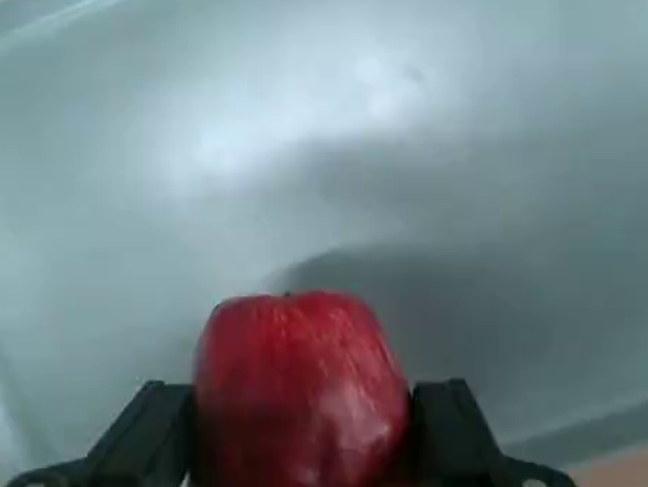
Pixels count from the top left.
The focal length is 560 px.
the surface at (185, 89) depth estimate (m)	0.22
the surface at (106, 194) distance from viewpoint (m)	0.23
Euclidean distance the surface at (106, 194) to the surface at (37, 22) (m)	0.07
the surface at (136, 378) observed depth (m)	0.25
